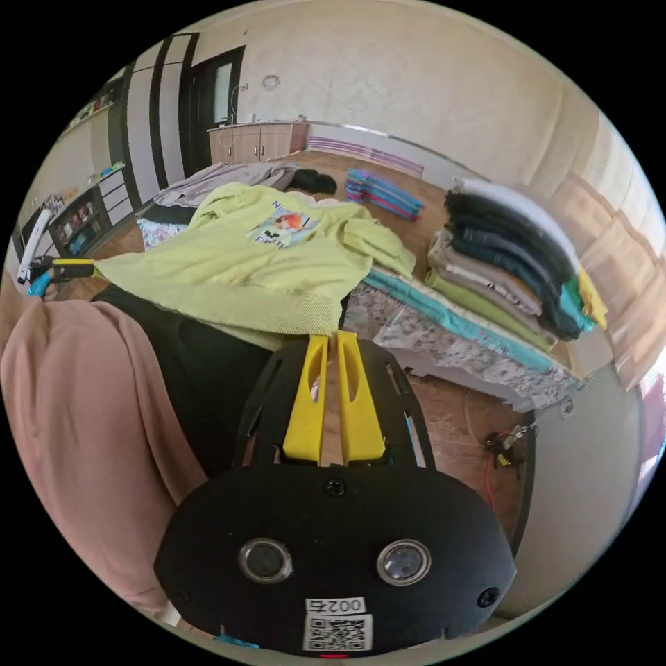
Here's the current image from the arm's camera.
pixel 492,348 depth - 23 in
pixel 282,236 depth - 19 in
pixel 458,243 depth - 16 in
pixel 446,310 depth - 22 in
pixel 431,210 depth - 42 in
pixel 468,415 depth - 40 in
